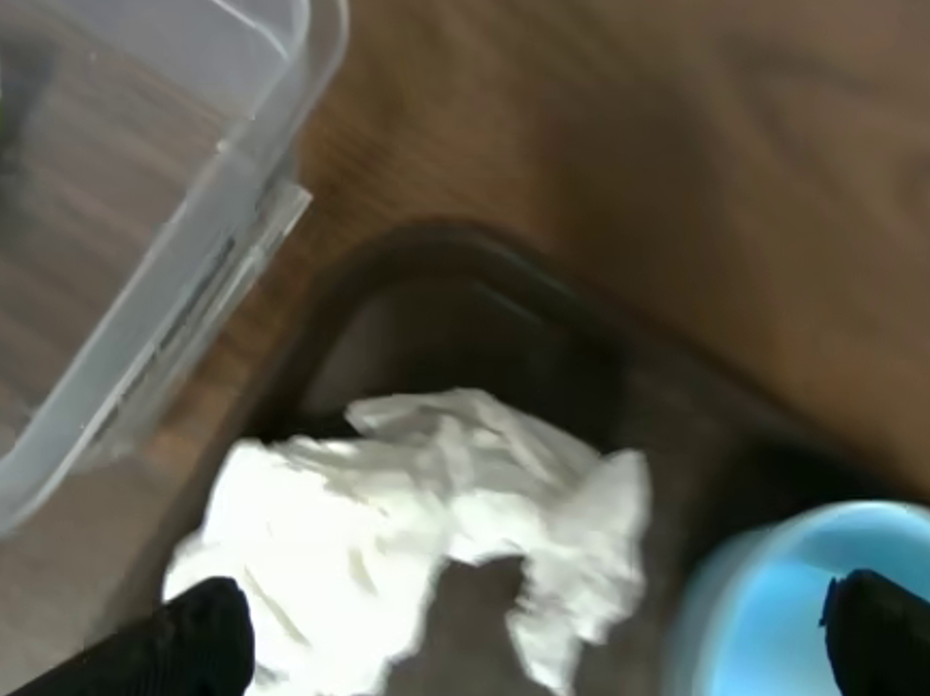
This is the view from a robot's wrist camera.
Question: The tissues near column 414, row 527 sits on which side of the fingers, left or right?
Answer: Left, I think.

Question: How far does the arm still need to advance before the fingertips are even with the tissues near column 414, row 527? (Unit: centimeters)
Answer: Approx. 7.1cm.

